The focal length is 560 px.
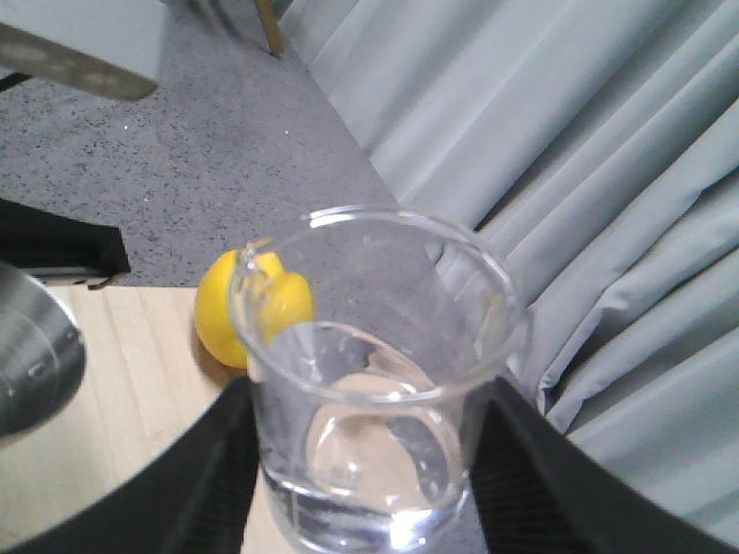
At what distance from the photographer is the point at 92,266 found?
0.20 metres

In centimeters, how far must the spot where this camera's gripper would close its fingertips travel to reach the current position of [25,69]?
11.2

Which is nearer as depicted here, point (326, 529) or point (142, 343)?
point (326, 529)

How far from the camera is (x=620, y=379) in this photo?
0.54m

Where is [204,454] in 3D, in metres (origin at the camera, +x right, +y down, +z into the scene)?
(-0.025, 0.028, 0.084)

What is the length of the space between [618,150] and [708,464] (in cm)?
29.9

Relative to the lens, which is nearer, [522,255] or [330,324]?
[330,324]

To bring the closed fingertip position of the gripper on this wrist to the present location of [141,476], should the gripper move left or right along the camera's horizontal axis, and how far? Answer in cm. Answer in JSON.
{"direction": "left", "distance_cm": 3.3}

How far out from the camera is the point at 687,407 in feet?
1.67

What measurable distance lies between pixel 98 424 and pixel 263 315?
0.714ft

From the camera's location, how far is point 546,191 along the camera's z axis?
0.59 m

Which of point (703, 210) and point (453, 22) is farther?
point (453, 22)

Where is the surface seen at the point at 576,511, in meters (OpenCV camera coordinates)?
(0.025, 0.031, 0.070)

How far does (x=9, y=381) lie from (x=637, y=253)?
50.4cm

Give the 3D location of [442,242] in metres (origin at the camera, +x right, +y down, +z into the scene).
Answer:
(0.014, -0.004, 0.110)

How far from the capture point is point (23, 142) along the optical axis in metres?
0.40

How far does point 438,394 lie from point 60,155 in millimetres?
410

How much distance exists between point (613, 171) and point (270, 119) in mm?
378

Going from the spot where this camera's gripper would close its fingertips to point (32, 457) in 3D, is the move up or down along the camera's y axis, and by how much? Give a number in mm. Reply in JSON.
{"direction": "down", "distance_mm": 52}

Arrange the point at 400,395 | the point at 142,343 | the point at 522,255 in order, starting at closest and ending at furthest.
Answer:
the point at 400,395, the point at 142,343, the point at 522,255

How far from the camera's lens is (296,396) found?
0.09m

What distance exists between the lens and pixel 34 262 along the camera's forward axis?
0.598 feet

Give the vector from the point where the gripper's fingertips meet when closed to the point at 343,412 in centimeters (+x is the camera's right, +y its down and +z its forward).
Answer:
(-0.5, -0.8, -2.7)

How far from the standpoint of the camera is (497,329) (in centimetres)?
10.0

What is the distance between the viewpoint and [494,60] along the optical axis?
68.0 centimetres

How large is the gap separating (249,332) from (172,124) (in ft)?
1.60

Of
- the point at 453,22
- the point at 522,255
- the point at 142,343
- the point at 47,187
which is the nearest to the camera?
the point at 142,343
